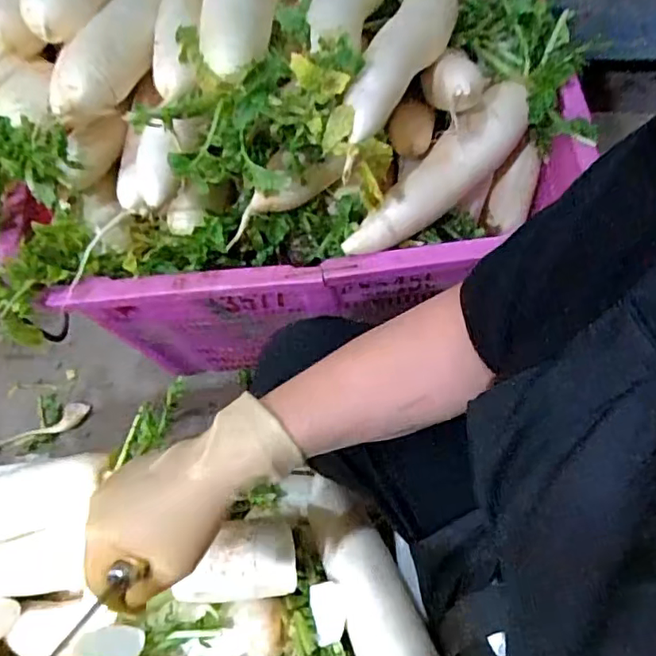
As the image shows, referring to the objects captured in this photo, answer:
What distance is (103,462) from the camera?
0.562m

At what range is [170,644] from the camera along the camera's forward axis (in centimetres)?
50.0

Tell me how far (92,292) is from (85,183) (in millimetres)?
142

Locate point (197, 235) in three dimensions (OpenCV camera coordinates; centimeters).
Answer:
(-13.3, -9.5, 62.9)

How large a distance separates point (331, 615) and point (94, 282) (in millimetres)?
415

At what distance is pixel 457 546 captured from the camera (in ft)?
1.530

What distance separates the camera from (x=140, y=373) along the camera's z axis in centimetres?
96.7

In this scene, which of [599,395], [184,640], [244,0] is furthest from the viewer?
[244,0]

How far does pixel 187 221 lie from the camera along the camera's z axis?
0.684 metres

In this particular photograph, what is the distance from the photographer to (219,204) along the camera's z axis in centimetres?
67.3

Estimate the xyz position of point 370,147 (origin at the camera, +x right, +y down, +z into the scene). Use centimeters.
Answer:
(4.3, -16.8, 54.7)

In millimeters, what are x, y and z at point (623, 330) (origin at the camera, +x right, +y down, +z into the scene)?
(143, 2, 261)

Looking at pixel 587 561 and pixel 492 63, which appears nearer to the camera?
pixel 587 561

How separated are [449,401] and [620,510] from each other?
164 millimetres

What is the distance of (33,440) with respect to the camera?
0.939m

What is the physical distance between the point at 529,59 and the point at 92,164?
0.523 metres

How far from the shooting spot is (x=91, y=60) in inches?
22.82

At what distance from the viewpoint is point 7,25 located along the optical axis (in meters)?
0.626

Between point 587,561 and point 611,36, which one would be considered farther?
point 611,36

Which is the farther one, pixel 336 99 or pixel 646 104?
pixel 646 104

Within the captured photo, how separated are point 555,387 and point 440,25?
1.781ft

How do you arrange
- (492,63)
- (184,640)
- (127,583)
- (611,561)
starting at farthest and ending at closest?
1. (492,63)
2. (184,640)
3. (127,583)
4. (611,561)

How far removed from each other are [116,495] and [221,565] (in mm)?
166
